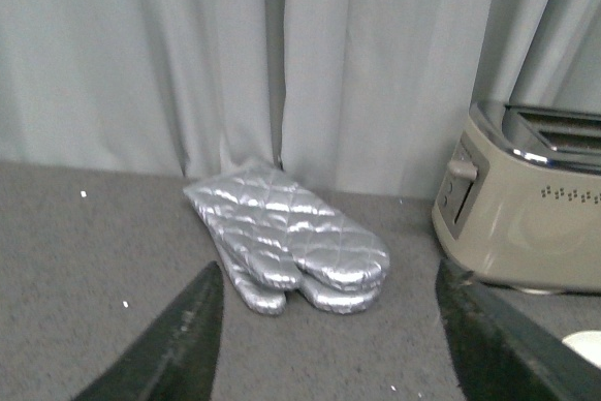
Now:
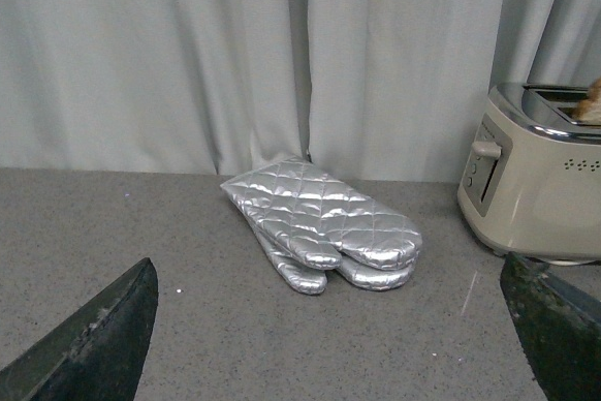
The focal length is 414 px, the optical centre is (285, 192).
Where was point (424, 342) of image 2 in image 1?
[384, 374]
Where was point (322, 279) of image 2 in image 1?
[281, 299]
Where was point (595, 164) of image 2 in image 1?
[572, 193]
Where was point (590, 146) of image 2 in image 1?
[568, 174]
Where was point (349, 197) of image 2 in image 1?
[318, 211]
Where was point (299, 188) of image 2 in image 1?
[267, 198]
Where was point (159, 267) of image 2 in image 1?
[108, 276]
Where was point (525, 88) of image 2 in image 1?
[506, 107]
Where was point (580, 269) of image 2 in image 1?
[552, 298]
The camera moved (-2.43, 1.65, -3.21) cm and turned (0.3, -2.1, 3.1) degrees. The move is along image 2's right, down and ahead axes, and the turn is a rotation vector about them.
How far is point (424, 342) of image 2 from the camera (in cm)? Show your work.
Match in image 1: (384, 374)
Lens distortion: small
With the camera's turn undone = (384, 374) rotated by (-0.3, 2.1, -3.1) degrees = (410, 372)
Disparity in y = 372 − 342 = 30 px
Pixels from centre = 372 − 192 = 180 px
Depth = (focal length × move down − pixels from centre × move ahead) / disparity = (414 × 1.65 − 180 × (-3.21)) / 30 = (683.1 − (-577.8)) / 30 = 1260.9 / 30 = 42.0 cm
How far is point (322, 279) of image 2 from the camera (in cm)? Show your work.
Match in image 1: (281, 299)
Lens distortion: small
With the camera's turn undone = (281, 299) rotated by (-0.3, 2.1, -3.1) degrees = (302, 301)
Disparity in y = 301 − 279 = 22 px
Pixels from centre = 301 − 192 = 109 px
Depth = (focal length × move down − pixels from centre × move ahead) / disparity = (414 × 1.65 − 109 × (-3.21)) / 22 = (683.1 − (-349.89)) / 22 = 1032.99 / 22 = 47.0 cm
